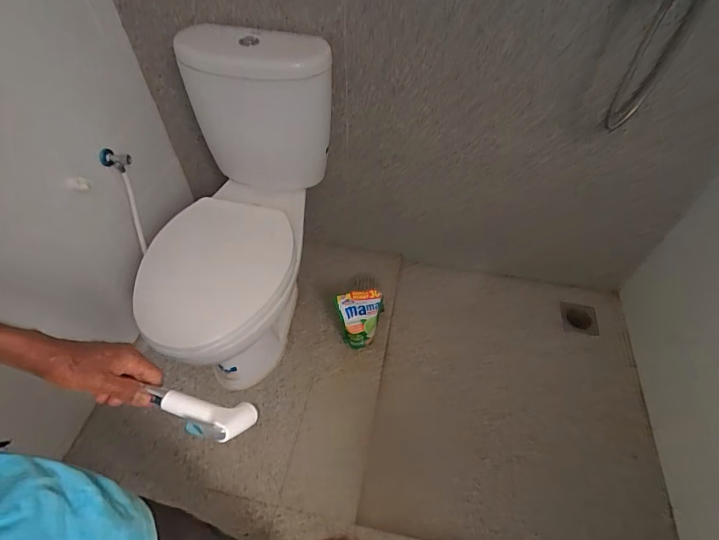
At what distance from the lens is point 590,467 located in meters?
1.104

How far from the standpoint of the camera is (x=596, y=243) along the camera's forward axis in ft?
4.411

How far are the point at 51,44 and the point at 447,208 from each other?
3.826 feet

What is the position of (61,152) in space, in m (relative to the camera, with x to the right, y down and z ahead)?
(-0.736, -0.289, 1.004)

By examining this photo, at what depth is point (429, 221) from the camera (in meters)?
1.467

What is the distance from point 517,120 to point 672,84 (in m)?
0.331

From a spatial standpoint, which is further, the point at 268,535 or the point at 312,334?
the point at 312,334

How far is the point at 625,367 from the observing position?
1282 millimetres

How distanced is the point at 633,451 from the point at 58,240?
157.7cm

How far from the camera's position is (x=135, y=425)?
1116 mm

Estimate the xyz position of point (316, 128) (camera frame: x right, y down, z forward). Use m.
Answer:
(-0.113, -0.375, 1.078)

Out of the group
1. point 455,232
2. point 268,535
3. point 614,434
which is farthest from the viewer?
point 455,232

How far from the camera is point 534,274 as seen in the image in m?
1.510

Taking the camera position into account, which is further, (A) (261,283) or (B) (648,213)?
(B) (648,213)

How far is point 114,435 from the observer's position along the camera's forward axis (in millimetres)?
1095

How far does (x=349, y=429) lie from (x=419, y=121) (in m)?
0.899

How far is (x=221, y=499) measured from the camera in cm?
103.7

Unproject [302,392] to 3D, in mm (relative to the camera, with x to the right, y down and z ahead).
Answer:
(-172, 368, 1224)

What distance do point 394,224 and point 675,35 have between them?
2.950 feet

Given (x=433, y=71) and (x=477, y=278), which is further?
(x=477, y=278)

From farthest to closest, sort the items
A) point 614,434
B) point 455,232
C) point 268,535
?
point 455,232 > point 614,434 > point 268,535

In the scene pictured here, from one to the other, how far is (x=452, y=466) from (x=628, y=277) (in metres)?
0.861

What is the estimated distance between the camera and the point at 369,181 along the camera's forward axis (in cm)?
136.5
